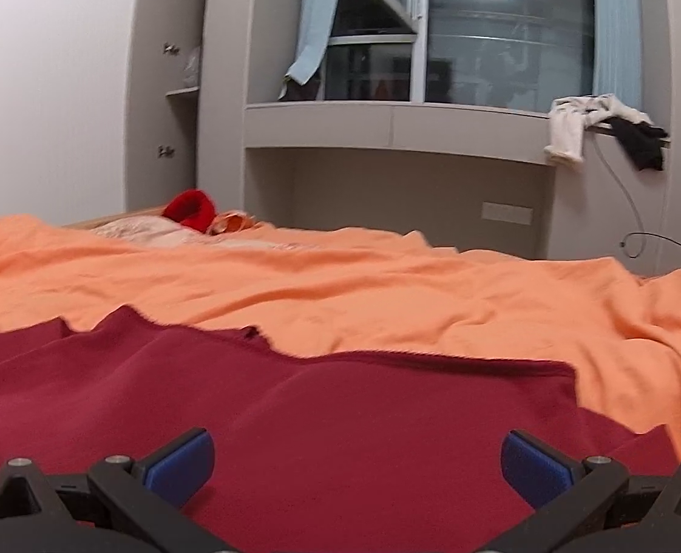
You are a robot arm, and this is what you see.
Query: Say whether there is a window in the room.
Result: Yes, there is.
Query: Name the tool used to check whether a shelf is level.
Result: A spirit level
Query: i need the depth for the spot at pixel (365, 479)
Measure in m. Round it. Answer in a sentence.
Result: It's 0.20 meters away.
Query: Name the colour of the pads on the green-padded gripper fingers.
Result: Blue
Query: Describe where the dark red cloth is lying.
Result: The dark red cloth is lying on top of the orange bedding.
